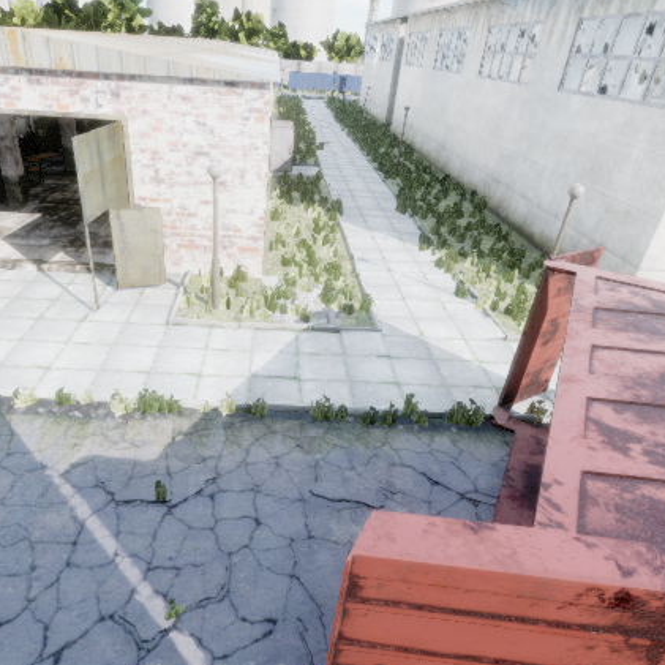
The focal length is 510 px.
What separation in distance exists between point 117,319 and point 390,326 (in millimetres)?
6572

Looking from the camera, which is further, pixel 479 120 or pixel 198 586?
pixel 479 120

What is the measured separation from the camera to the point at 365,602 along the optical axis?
3316 mm

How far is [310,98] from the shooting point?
6441 centimetres

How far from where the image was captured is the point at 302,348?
11.3m

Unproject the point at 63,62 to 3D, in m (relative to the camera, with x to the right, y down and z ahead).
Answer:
(-6.13, -6.13, 11.06)

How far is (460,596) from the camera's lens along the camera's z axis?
329 centimetres

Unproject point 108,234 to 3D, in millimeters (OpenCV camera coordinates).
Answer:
(-7406, -3209, 15989)

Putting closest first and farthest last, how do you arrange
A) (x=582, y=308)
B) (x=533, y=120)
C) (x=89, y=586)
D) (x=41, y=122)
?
(x=89, y=586) < (x=582, y=308) < (x=533, y=120) < (x=41, y=122)

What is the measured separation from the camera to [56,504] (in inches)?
264

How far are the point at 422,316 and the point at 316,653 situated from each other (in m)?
9.09

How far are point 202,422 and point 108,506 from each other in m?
2.22

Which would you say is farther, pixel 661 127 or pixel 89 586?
pixel 661 127

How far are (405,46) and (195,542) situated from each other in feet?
136

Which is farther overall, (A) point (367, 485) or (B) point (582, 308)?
(A) point (367, 485)

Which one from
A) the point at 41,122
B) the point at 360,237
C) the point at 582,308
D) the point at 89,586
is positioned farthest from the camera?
the point at 41,122

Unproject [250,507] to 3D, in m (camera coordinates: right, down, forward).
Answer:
(-1.21, 2.55, 7.17)

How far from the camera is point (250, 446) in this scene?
27.2ft

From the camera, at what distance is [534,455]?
8.81 meters

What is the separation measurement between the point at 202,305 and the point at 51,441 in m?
5.52

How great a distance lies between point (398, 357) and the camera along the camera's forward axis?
37.3 ft

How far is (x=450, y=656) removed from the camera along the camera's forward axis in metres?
3.60

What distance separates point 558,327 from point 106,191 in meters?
10.0
